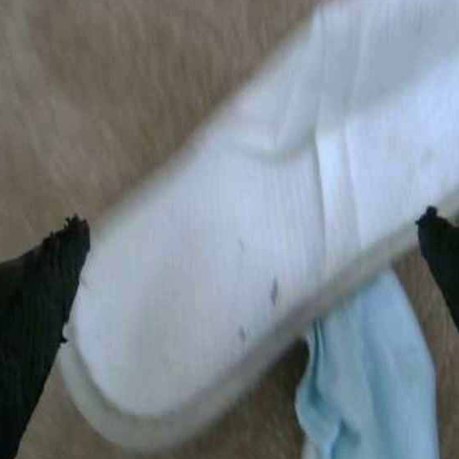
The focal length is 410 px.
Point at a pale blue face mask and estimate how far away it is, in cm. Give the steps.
Location: (367, 388)
Edges: (297, 390), (434, 382)
Span in the image = sqrt((434 - 297)**2 + (390 - 382)**2) = 137 px
True span ~ 5.3 cm
Distance from the camera = focal length * true span / span in the image = 410 * 5.3 / 137 = 15.9 cm
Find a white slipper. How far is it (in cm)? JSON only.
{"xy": [417, 80], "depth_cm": 19.6}
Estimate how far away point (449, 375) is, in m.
0.184
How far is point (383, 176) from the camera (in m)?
0.186
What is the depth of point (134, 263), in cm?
18.0
